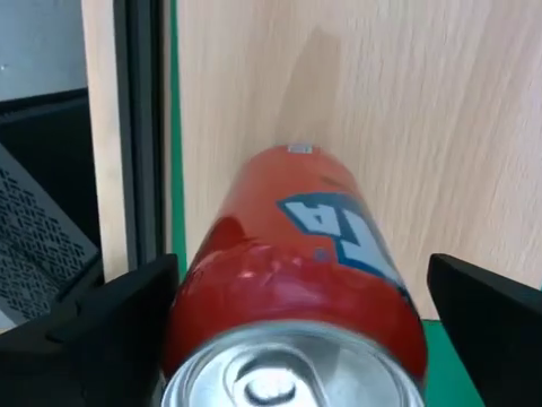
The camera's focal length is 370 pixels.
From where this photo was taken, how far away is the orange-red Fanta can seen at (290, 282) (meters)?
Around 0.069 meters.

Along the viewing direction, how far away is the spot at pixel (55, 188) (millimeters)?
Around 546 millimeters.

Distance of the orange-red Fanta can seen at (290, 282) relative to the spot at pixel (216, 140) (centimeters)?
Around 10.3 centimeters.

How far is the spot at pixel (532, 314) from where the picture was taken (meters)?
Around 0.069 meters.

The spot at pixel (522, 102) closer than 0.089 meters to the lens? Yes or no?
No.

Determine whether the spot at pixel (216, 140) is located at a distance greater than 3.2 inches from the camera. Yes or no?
Yes.

